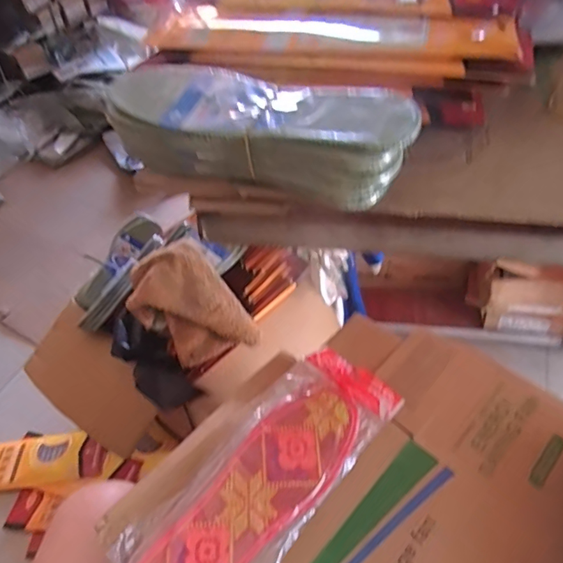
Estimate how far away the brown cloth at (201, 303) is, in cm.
73.0
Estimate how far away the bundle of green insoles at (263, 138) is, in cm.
33.0
